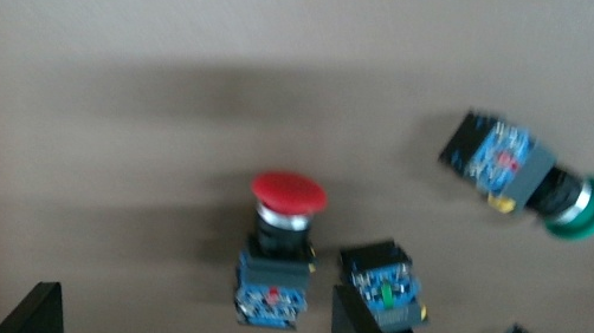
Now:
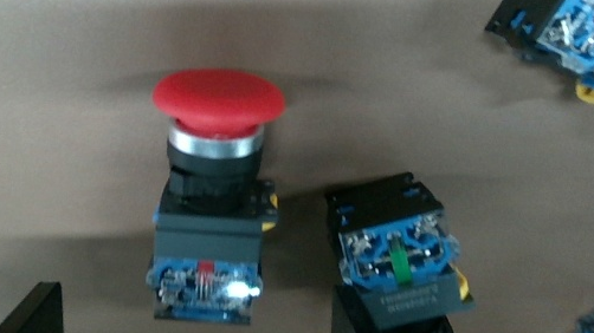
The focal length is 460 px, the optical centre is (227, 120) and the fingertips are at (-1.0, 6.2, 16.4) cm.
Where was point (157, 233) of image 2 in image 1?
[244, 269]
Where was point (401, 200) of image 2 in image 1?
[388, 255]
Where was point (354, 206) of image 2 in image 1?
[360, 258]
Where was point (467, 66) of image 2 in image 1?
[428, 178]
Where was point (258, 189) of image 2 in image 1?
[302, 246]
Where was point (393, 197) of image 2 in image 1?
[383, 254]
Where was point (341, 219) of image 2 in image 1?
[353, 266]
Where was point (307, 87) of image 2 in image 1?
[334, 186]
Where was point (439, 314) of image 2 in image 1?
[408, 328]
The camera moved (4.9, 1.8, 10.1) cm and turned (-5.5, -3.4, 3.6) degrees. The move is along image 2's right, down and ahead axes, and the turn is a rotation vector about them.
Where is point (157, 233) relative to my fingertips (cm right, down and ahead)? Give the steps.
Same point in image 1: (244, 269)
Lens distortion: small
Corrected for the turn = (244, 269) rotated by (5.5, 3.4, -3.6) degrees = (278, 220)
Parallax in x = 278 − 157 = 121 px
Pixels from centre = 278 − 227 = 51 px
Depth = (focal length × move right − pixels from centre × move ahead) / parallax = (460 × 4.9 − 51 × 10.1) / 121 = (2254 − 515.1) / 121 = 1738.9 / 121 = 14.4 cm
Right of the camera = (x − centre x) × depth / focal length = (157 − 227) × 14.4 / 460 = -2.2 cm
Down from the camera = (y − centre y) × depth / focal length = (233 − 120) × 14.4 / 460 = 3.5 cm
From the fingertips = (right, down, depth) − fingertips = (-2.2, 3.5, 14.4) − (-1.0, 6.2, 16.4) = (-1.2, -2.7, -2.0) cm
If I closed now, would that point be between the fingertips? no
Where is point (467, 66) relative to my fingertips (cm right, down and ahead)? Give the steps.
Same point in image 1: (428, 178)
Lens distortion: small
Corrected for the turn = (428, 178) rotated by (5.5, 3.4, -3.6) degrees = (462, 121)
Parallax in y = 121 − 66 = 55 px
Pixels from centre = 121 − 120 = 1 px
Depth = (focal length × move down − pixels from centre × move ahead) / parallax = (460 × 1.8 − 1 × 10.1) / 55 = (828 − 10.1) / 55 = 817.9 / 55 = 14.9 cm
Right of the camera = (x − centre x) × depth / focal length = (467 − 227) × 14.9 / 460 = 7.8 cm
Down from the camera = (y − centre y) × depth / focal length = (66 − 120) × 14.9 / 460 = -1.7 cm
From the fingertips = (right, down, depth) − fingertips = (7.8, -1.7, 14.9) − (-1.0, 6.2, 16.4) = (8.8, -7.9, -1.5) cm
If I closed now, would that point be between the fingertips? no
